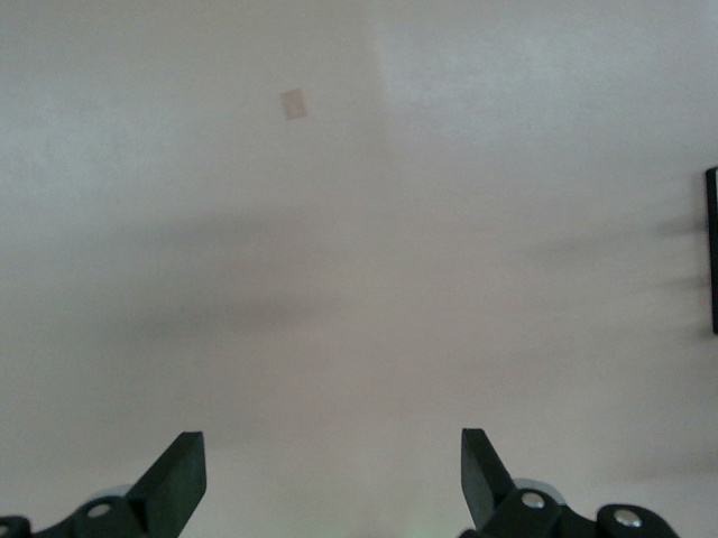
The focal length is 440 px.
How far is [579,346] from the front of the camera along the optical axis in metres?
0.57

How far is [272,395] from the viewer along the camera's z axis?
0.58m

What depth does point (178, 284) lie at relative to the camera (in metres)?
0.54

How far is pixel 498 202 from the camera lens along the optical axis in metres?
0.51

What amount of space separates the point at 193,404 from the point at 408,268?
34.1cm

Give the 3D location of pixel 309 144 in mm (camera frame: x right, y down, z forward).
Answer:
(-61, -147, 492)

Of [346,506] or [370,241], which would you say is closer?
[370,241]

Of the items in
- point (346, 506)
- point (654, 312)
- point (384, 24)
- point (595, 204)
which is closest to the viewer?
point (384, 24)

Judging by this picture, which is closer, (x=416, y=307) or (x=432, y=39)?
(x=432, y=39)

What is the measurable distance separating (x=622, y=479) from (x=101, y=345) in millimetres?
751

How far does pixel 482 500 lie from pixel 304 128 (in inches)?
17.39

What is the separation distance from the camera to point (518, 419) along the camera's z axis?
1.967 ft

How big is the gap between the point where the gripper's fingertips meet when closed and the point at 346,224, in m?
0.37

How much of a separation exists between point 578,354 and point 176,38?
0.61 meters

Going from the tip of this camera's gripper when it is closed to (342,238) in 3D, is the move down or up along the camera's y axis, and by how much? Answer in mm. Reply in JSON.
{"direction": "up", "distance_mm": 105}

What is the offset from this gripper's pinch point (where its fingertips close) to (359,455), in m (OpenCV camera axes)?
(0.006, 0.194, 0.446)

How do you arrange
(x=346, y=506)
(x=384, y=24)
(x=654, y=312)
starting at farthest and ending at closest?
(x=346, y=506)
(x=654, y=312)
(x=384, y=24)

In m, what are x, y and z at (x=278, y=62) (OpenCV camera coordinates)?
(-0.090, -0.229, 0.467)

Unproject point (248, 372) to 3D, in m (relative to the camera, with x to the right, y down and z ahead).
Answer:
(-0.150, 0.130, 0.571)

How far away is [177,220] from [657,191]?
0.57 metres

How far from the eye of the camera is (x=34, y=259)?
1.715ft

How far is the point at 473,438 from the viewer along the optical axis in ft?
0.45

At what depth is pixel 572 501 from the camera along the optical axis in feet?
2.10

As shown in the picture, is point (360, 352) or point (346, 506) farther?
point (346, 506)

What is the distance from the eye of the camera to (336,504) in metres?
0.64

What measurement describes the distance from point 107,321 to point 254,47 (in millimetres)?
377

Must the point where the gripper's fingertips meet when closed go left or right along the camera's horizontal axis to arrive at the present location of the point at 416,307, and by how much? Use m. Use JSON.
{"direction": "right", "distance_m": 0.079}
